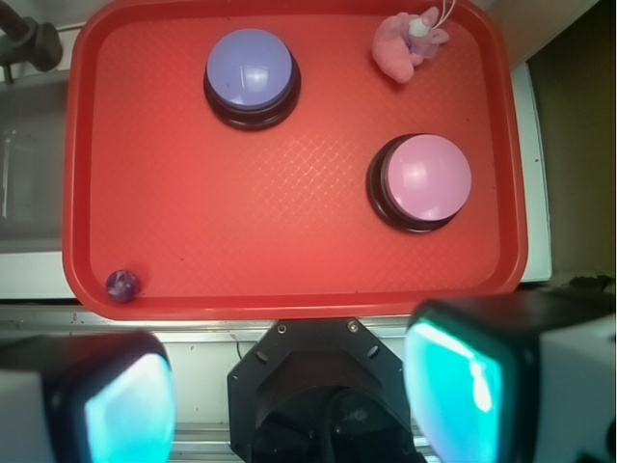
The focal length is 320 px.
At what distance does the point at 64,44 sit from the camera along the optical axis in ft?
0.971

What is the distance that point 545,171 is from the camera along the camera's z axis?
11.80 inches

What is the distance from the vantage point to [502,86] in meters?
0.280

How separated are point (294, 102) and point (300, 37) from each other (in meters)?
0.068

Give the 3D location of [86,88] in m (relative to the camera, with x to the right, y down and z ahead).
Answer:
(-0.193, -0.138, 0.281)

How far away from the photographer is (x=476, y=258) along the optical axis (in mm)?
287

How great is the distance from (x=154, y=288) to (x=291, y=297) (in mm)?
122

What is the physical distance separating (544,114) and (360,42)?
0.196 metres

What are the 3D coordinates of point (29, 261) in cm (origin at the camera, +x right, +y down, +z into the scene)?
(-25.1, 2.5, 28.5)

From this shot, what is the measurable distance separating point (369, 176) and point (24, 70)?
36.2cm

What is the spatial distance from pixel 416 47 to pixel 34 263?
1.318 feet

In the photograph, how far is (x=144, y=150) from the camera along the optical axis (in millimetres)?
286

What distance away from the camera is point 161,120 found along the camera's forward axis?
287 mm

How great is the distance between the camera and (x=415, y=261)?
11.23 inches

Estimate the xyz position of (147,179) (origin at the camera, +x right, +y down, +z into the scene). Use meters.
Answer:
(-0.132, -0.051, 0.285)

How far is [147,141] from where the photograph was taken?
28.6 cm

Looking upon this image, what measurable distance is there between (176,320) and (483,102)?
34.6cm

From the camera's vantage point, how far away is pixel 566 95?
267mm
